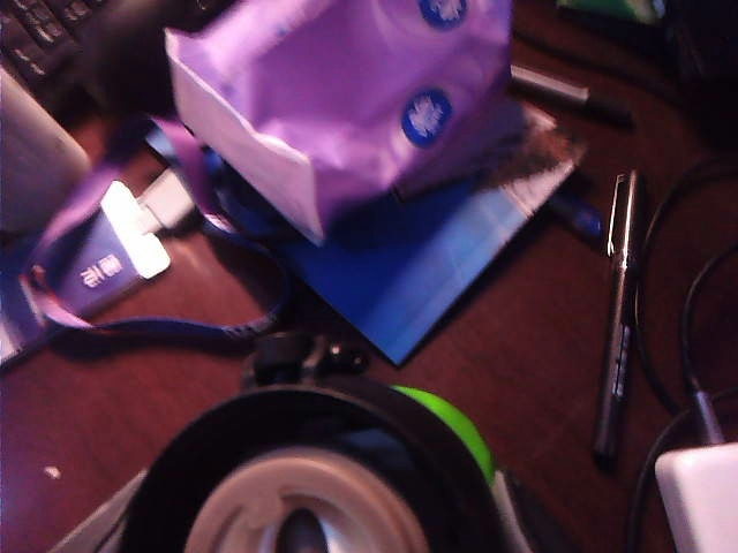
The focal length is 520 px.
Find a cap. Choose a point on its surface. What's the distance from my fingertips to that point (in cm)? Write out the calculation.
Where the fingertips would meet: at (326, 478), depth ≈ 9.6 cm
Cap: at (309, 485), depth ≈ 8.2 cm
Forward = object depth − fingertip depth = 8.2 − 9.6 = -1.4 cm
Right of the fingertips ≈ -0.1 cm
Down from the fingertips ≈ -0.4 cm
Total distance = √(forward² + right² + down²) = √((-1.4)² + (-0.1)² + (-0.4)²) = 1.5 cm
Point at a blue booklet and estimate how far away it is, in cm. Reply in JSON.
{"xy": [432, 271], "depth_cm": 25.2}
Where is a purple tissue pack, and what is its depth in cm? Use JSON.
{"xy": [347, 97], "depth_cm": 21.7}
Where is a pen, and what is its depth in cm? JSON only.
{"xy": [614, 334], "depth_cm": 23.3}
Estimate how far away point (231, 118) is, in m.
0.202
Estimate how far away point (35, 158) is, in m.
0.266
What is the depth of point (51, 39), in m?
0.318
